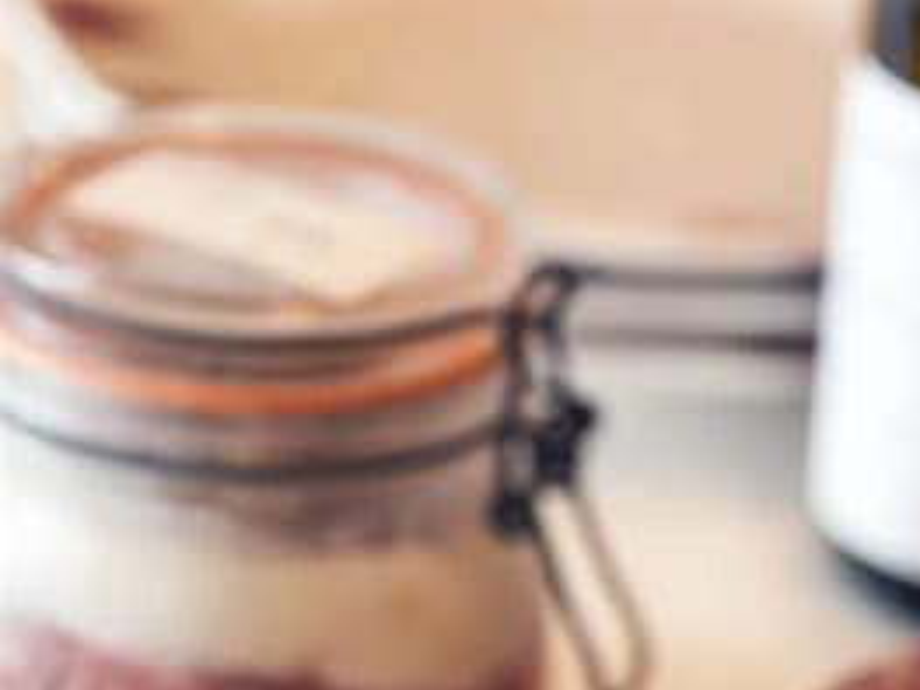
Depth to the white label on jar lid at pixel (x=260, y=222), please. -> Approximately 959 mm
